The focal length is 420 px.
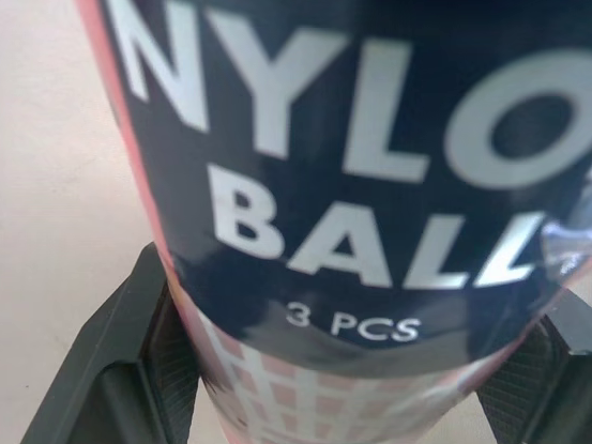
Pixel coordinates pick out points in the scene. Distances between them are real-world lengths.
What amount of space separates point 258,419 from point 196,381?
0.013m

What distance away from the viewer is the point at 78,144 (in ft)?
0.419

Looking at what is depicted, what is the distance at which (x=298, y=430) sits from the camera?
0.064 meters

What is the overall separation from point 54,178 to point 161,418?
9.2 centimetres

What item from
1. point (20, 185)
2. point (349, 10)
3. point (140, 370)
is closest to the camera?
point (349, 10)

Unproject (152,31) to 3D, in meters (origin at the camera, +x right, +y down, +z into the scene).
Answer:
(-0.014, -0.019, 0.040)

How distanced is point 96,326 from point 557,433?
7.0cm

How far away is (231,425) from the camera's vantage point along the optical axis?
75mm

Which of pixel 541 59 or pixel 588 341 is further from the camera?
pixel 588 341

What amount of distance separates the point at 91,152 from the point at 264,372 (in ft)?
0.330

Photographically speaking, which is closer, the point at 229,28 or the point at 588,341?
the point at 229,28

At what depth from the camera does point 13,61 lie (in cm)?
13.3

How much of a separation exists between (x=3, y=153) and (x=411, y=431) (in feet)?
0.441

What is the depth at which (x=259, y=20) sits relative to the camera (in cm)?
3.6

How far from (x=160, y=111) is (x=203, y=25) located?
0.012 meters

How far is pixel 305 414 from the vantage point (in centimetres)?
6.1

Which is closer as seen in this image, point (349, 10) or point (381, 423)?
point (349, 10)

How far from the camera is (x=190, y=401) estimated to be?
70mm

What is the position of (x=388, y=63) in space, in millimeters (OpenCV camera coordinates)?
(8, -13, 36)

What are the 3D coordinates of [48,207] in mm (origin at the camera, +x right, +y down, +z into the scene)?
(-73, -4, 122)

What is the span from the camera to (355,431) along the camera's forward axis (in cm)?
6.3

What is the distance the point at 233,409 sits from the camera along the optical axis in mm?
69

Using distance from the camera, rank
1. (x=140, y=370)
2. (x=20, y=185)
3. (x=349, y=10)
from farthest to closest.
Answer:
(x=20, y=185) → (x=140, y=370) → (x=349, y=10)
